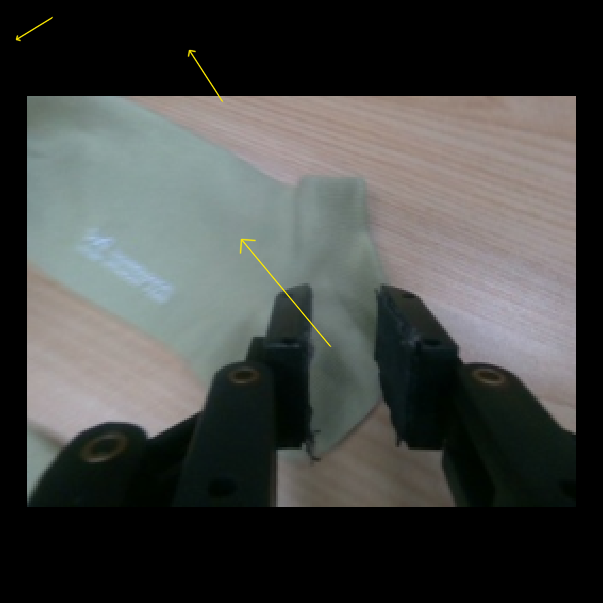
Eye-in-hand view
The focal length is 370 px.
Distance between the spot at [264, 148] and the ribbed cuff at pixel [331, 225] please The distance is about 6.0 centimeters.
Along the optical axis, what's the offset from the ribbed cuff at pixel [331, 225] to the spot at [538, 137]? About 3.3 centimeters.
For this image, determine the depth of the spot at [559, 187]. Around 14.4 centimeters.
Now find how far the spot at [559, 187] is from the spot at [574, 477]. Just about 13.5 centimeters.
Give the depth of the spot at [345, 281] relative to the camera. Around 11.0 centimeters.
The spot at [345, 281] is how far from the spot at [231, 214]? They're about 5.9 centimeters apart.
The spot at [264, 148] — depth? The spot at [264, 148] sits about 15.5 centimeters away.
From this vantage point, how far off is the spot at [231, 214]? I'd say 14.5 centimeters.
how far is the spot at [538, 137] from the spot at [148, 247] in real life Roughly 16.3 centimeters.
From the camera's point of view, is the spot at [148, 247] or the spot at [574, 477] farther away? That would be the spot at [148, 247].
